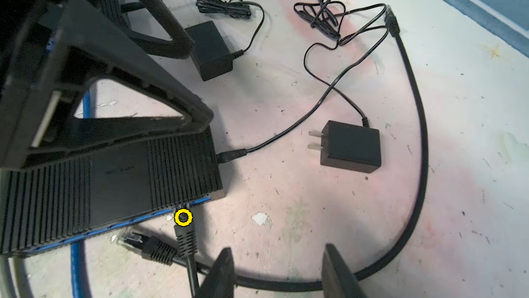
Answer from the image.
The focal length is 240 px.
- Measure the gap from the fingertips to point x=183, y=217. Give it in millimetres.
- 115 millimetres, roughly.
